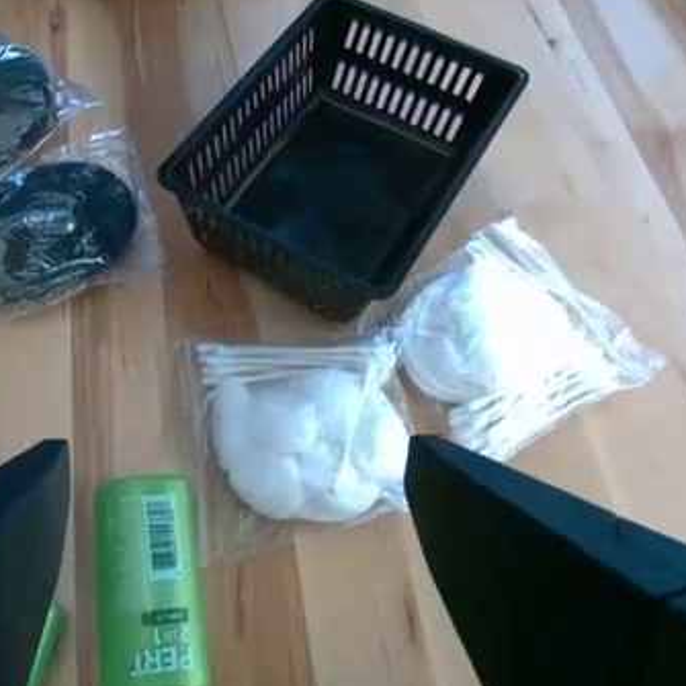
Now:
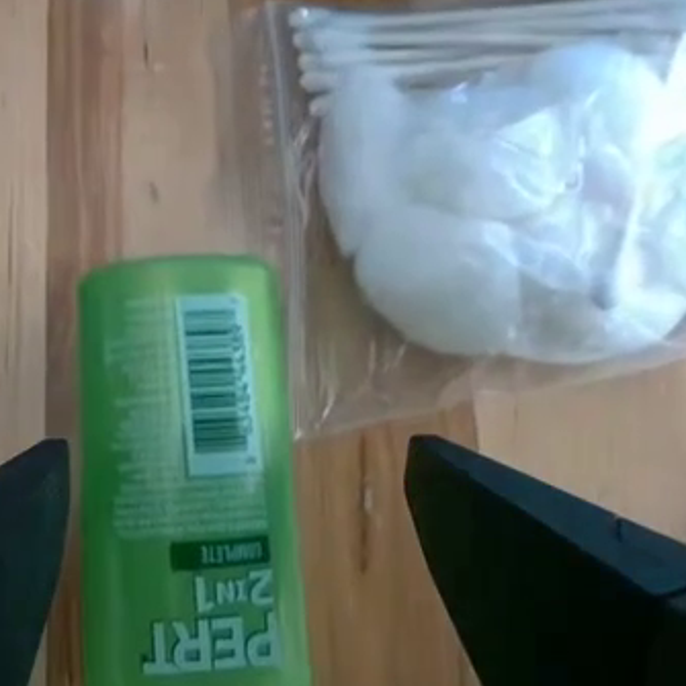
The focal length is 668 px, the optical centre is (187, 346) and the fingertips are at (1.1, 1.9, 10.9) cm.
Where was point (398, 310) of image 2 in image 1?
[249, 497]
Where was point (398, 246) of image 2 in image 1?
[247, 467]
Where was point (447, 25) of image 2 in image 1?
[270, 355]
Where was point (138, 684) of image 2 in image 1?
[127, 680]
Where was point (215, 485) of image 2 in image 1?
[162, 585]
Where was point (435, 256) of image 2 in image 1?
[263, 472]
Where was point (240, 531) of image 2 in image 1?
[174, 606]
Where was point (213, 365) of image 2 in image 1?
[160, 528]
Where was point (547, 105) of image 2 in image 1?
[309, 401]
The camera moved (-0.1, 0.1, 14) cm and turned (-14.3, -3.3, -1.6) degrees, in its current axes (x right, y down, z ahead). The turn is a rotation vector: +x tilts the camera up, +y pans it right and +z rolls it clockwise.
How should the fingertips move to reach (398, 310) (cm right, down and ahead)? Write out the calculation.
Same point in image 1: (249, 497)
Lens distortion: small
Corrected for the turn = (249, 497) rotated by (14.3, 3.3, 1.6) degrees = (284, 330)
Parallax in x = 284 - 398 = -114 px
Pixels from centre = 284 - 187 = 97 px
Depth = (focal length · move right - pixels from centre · move ahead) / parallax = (668 · (-0.1) - 97 · 14) / (-114) = (-66.8 - 1358) / (-114) = -1424.8 / (-114) = 12.5 cm
Right of the camera = (x - centre x) · depth / focal length = (398 - 187) · 12.5 / 668 = 3.9 cm
Down from the camera = (y - centre y) · depth / focal length = (310 - 346) · 12.5 / 668 = -0.7 cm
From the fingertips = (right, down, depth) - fingertips = (3.9, -0.7, 12.5) - (1.1, 1.9, 10.9) = (2.8, -2.6, 1.6) cm
Is that point where the fingertips would close? no
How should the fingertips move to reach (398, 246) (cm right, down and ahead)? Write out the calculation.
Same point in image 1: (247, 467)
Lens distortion: small
Corrected for the turn = (247, 467) rotated by (14.3, 3.3, 1.6) degrees = (284, 301)
Parallax in x = 284 - 398 = -114 px
Pixels from centre = 284 - 187 = 97 px
Depth = (focal length · move right - pixels from centre · move ahead) / parallax = (668 · (-0.1) - 97 · 14) / (-114) = (-66.8 - 1358) / (-114) = -1424.8 / (-114) = 12.5 cm
Right of the camera = (x - centre x) · depth / focal length = (398 - 187) · 12.5 / 668 = 3.9 cm
Down from the camera = (y - centre y) · depth / focal length = (246 - 346) · 12.5 / 668 = -1.9 cm
From the fingertips = (right, down, depth) - fingertips = (3.9, -1.9, 12.5) - (1.1, 1.9, 10.9) = (2.8, -3.8, 1.6) cm
Is that point where the fingertips would close? no
